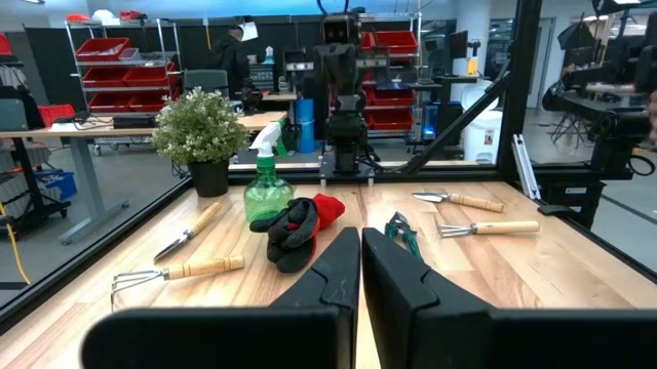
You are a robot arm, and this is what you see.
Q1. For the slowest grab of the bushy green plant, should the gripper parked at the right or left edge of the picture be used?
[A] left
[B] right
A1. [B] right

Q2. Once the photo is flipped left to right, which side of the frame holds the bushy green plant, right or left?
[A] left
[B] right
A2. [B] right

